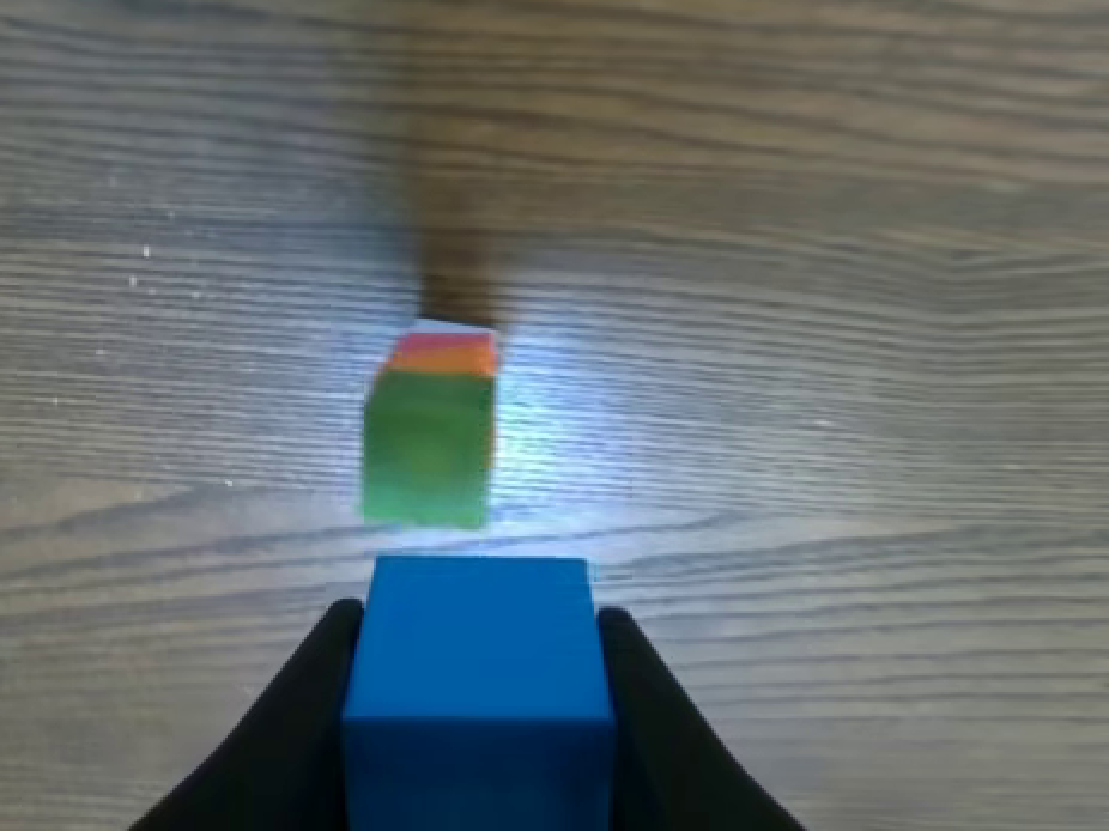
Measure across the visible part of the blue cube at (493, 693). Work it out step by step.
True size: about 2.4 cm
Edge pixels: (348, 693), (607, 693)
Apparent size = 607 - 348 = 259 px
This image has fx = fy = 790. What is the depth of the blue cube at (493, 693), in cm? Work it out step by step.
Depth = focal length * true size / apparent size = 790 * 2.4 / 259 = 7.3 cm
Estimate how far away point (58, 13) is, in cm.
23.3
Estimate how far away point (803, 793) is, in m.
0.297
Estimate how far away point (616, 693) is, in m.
0.072
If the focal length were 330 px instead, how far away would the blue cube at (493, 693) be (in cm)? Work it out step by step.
Depth = focal length * true size / apparent size = 330 * 2.4 / 259 = 3.1 cm
